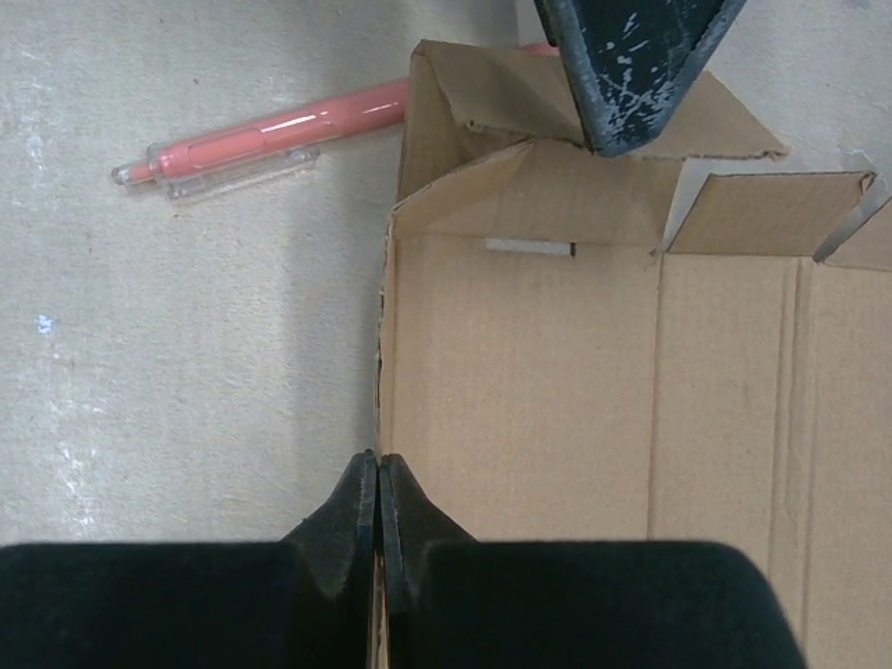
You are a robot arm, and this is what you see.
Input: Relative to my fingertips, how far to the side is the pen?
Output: Left: 0.032m
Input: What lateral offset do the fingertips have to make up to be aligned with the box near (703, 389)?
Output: Right: 0.107m
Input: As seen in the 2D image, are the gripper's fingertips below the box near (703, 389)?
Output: Yes
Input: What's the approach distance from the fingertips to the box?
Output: 0.051m
